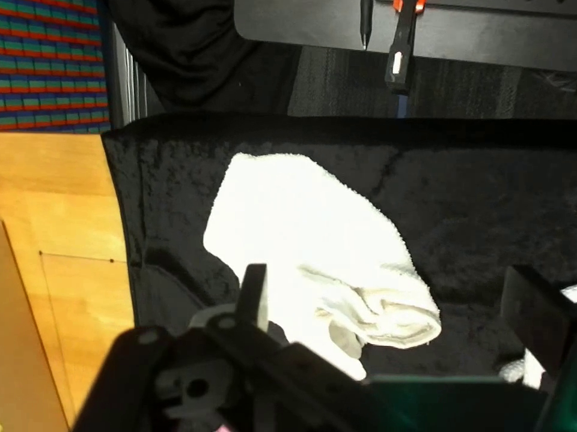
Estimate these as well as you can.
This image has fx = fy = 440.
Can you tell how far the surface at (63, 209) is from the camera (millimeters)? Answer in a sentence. I'd estimate 519 millimetres.
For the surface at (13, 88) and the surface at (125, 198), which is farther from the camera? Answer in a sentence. The surface at (13, 88) is further.
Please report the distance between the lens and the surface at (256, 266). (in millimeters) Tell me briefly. 150 millimetres, roughly.
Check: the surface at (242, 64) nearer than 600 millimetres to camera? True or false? False
